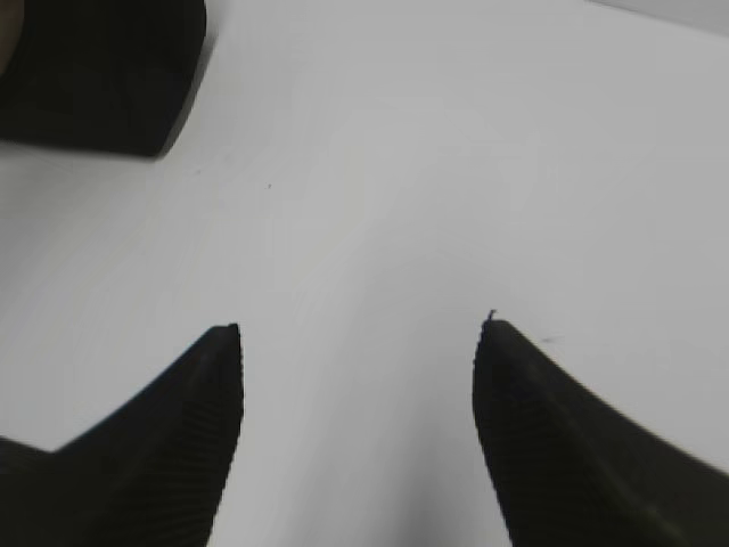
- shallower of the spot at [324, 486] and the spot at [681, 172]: the spot at [324, 486]
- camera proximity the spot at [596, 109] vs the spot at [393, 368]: the spot at [393, 368]
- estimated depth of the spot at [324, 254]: 0.385 m
